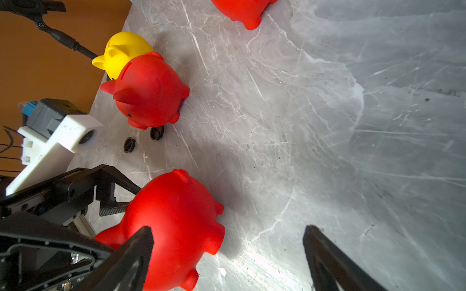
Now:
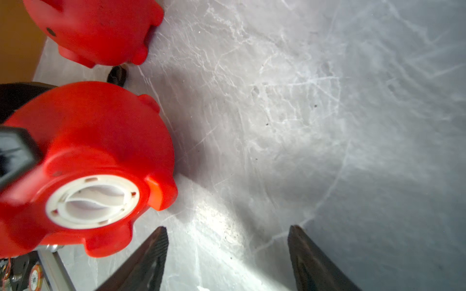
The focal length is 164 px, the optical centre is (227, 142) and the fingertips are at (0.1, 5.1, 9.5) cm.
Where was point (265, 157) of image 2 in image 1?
[254, 186]
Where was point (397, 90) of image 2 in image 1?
[316, 152]
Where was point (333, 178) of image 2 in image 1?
[288, 198]
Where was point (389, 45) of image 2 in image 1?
[312, 128]
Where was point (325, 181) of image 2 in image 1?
[285, 199]
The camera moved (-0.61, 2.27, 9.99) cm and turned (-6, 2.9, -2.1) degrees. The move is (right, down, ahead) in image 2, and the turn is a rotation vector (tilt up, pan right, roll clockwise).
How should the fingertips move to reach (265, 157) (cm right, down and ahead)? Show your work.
In image 1: (254, 186)
Lens distortion: small
Corrected for the turn = (254, 186) rotated by (6, -2.9, 2.1) degrees = (244, 169)
Parallax in x = 244 − 265 = -21 px
Pixels from centre = 244 − 227 = 17 px
Depth = (focal length × move right − pixels from centre × move ahead) ÷ parallax = (164 × (-0.61) − 17 × 9.99) ÷ (-21) = (-100.04 − 169.83) ÷ (-21) = -269.87 ÷ (-21) = 12.9 cm
Right of the camera = (x − centre x) × depth ÷ focal length = (265 − 227) × 12.9 ÷ 164 = 3.0 cm
Down from the camera = (y − centre y) × depth ÷ focal length = (157 − 142) × 12.9 ÷ 164 = 1.2 cm
Offset = (right, down, depth) − fingertips = (3.0, 1.2, 12.9) − (0.1, 5.1, 9.5) = (2.9, -3.9, 3.4) cm
Between the fingers? no
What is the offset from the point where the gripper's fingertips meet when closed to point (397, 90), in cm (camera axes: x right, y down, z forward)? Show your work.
In image 1: (316, 152)
Lens distortion: small
Corrected for the turn = (316, 152) rotated by (6, -2.9, 2.1) degrees = (305, 138)
Parallax in x = 305 − 397 = -92 px
Pixels from centre = 305 − 227 = 78 px
Depth = (focal length × move right − pixels from centre × move ahead) ÷ parallax = (164 × (-0.61) − 78 × 9.99) ÷ (-92) = (-100.04 − 779.22) ÷ (-92) = -879.26 ÷ (-92) = 9.6 cm
Right of the camera ≈ 10.0 cm
Down from the camera ≈ -2.8 cm
Offset = (right, down, depth) − fingertips = (10.0, -2.8, 9.6) − (0.1, 5.1, 9.5) = (9.9, -7.9, 0.1) cm
Between the fingers? no
